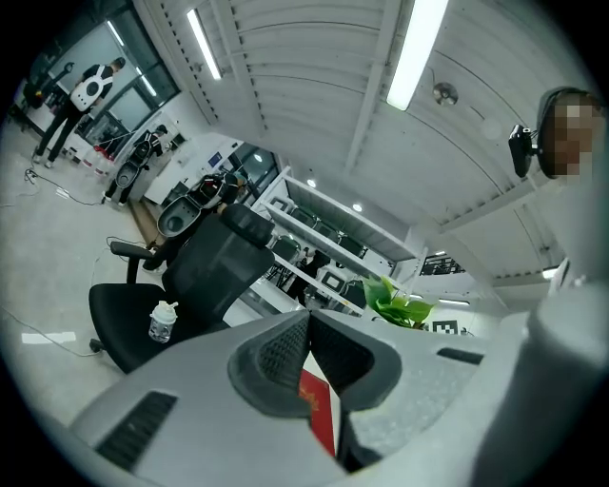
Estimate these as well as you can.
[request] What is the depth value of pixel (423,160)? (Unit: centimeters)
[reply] 133.3 centimeters
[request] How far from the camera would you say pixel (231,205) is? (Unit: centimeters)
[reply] 81.1 centimeters
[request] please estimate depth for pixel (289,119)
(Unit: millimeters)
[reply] 1921 millimeters
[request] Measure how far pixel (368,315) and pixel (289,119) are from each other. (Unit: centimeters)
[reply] 292.2 centimeters
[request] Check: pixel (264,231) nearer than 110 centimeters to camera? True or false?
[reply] true
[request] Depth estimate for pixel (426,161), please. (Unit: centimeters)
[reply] 131.6 centimeters
